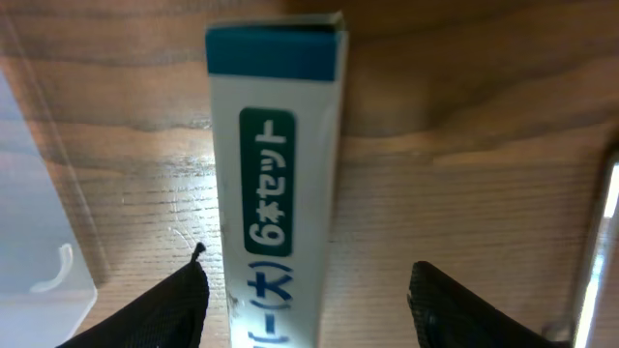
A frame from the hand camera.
depth from camera for the blue-and-white box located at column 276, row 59
[a] 4.5 cm [b] 0.5 cm [c] 1.1 cm [d] 2.2 cm
[a]
what in-plane offset gets the end effector aligned with the blue-and-white box in the wrist cam view
[a] left by 0.4 cm and up by 6.7 cm [b] left by 0.4 cm and down by 6.7 cm
[a]
